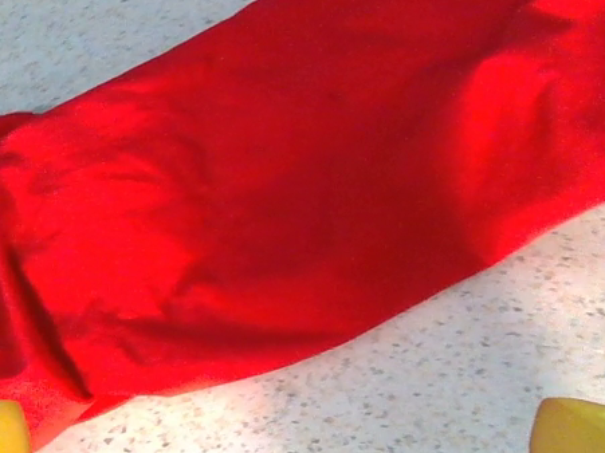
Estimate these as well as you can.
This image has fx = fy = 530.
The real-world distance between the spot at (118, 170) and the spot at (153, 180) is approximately 21 millimeters.
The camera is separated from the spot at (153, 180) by 291 millimeters.
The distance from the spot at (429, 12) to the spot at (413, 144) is 86 millimeters.
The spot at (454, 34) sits 294 millimeters from the camera.
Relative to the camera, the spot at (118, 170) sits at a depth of 292 millimeters.
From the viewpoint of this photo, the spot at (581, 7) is 268 millimeters away.
